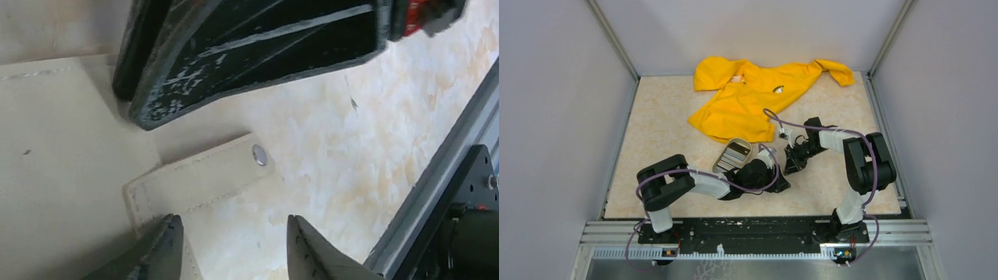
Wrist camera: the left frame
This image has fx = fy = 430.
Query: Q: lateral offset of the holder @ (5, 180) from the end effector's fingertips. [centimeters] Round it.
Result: Left by 6 cm.
